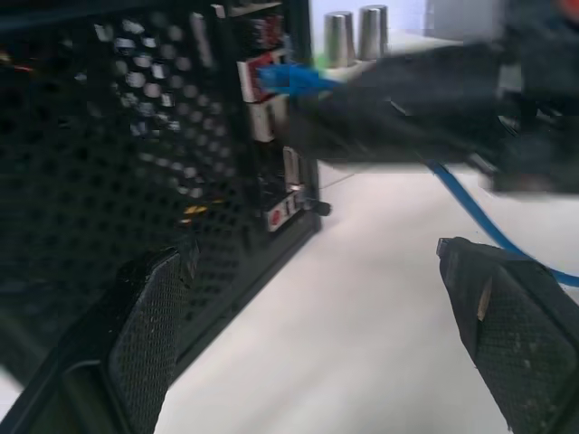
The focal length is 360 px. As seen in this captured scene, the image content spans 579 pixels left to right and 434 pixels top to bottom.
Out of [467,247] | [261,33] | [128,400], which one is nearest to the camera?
[128,400]

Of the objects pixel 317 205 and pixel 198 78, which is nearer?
pixel 198 78

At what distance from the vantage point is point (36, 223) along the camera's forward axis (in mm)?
114

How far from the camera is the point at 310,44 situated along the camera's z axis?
0.640 feet

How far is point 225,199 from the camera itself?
0.608ft

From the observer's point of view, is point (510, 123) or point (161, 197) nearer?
point (510, 123)

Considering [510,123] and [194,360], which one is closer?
[510,123]

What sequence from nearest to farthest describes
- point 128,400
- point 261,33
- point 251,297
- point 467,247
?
1. point 128,400
2. point 467,247
3. point 261,33
4. point 251,297

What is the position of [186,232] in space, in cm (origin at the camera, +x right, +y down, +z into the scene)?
(-4.9, 0.7, 17.0)

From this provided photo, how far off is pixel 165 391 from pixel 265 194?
0.146 m

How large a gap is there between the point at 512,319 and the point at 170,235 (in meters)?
0.135

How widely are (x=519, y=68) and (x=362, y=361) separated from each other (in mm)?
147

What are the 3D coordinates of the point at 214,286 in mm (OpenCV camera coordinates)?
(-41, 38, 196)

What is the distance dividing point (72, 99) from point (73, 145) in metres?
0.015

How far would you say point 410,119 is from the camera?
100 mm

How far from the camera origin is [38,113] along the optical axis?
107mm

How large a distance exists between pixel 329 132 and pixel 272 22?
8.3 centimetres

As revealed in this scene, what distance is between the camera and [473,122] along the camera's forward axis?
3.67 inches

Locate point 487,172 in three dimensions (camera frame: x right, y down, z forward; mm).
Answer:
(55, -13, 98)

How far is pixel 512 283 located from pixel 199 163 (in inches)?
5.25

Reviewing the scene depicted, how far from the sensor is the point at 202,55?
14.9cm

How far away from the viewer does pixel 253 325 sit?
212 millimetres

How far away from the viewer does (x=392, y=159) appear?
0.365 ft
